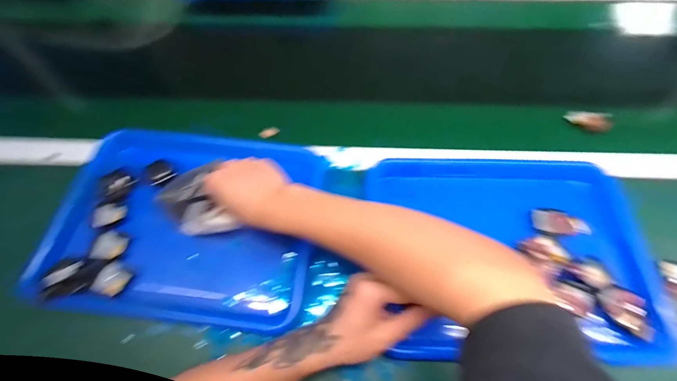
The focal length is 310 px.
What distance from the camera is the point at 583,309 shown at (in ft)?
1.185

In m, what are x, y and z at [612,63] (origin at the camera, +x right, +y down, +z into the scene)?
(0.766, -0.355, 0.868)

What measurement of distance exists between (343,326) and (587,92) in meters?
1.059

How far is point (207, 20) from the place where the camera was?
0.775 m

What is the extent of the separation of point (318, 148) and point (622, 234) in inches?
16.55

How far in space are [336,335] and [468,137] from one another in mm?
507

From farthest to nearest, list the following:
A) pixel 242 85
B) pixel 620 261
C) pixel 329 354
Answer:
pixel 242 85 → pixel 620 261 → pixel 329 354

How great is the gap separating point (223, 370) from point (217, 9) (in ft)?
2.660

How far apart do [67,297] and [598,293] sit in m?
0.629

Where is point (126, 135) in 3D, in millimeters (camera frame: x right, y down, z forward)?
(-328, -86, 481)

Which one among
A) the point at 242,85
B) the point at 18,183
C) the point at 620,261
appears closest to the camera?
the point at 620,261

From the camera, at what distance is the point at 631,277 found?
37.1 cm

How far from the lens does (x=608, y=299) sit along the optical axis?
0.368 meters

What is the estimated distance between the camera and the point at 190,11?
715 millimetres

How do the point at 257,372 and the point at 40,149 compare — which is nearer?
the point at 257,372

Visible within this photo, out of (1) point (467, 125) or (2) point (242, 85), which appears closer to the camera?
(1) point (467, 125)

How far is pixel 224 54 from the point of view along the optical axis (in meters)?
0.888

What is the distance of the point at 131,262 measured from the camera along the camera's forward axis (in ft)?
1.314

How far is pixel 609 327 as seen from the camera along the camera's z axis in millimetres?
352

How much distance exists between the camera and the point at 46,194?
0.512 meters

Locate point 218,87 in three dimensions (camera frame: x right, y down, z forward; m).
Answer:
(-0.373, -0.318, 0.961)

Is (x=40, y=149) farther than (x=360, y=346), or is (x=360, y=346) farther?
(x=40, y=149)

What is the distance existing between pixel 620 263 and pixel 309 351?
387mm
